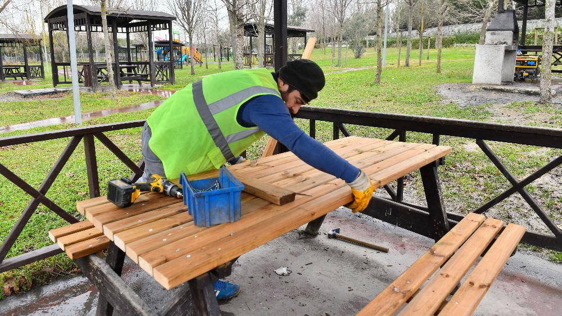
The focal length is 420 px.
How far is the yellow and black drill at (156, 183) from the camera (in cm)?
205.1
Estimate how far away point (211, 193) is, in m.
1.78
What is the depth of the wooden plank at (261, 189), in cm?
215.4
